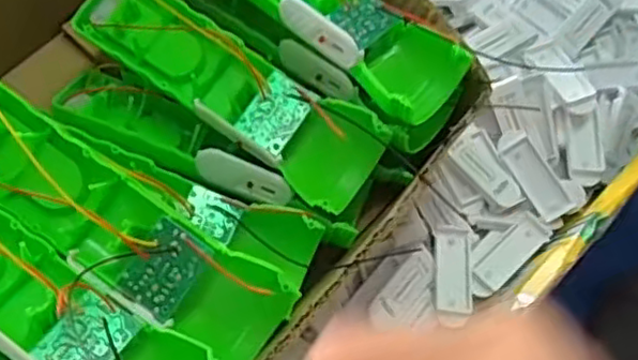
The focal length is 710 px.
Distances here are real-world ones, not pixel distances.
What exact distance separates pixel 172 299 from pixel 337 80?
0.143 metres

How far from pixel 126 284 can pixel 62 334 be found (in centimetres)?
3.4

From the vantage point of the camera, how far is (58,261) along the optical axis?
0.276 meters

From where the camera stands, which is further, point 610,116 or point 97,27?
point 610,116

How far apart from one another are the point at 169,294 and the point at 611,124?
0.299 m

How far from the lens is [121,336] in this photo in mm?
259

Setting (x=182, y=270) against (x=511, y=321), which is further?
(x=182, y=270)

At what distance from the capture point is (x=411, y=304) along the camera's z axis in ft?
1.283

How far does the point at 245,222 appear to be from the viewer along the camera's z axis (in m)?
0.321

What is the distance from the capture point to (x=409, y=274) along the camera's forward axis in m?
0.397

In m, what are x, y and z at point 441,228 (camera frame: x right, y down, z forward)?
(0.071, 0.030, 0.419)

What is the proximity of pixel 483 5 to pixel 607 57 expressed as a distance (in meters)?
0.086

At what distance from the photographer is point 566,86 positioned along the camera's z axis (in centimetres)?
44.4

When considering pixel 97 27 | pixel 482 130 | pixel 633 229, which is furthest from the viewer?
pixel 633 229

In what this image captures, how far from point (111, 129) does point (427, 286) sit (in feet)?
0.624

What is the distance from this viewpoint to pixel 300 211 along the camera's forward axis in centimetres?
33.1

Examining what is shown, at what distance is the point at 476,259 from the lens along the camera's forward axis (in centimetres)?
40.7

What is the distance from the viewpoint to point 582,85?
0.445 metres

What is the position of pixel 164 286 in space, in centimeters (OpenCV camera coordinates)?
(-6.2, 4.3, 27.9)

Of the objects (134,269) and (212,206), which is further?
(212,206)

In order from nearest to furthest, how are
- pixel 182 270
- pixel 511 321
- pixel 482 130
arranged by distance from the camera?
pixel 511 321, pixel 182 270, pixel 482 130

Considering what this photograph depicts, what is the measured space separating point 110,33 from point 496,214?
23.8 cm

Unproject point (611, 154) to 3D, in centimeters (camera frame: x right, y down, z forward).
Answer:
(17.5, -1.3, 44.2)
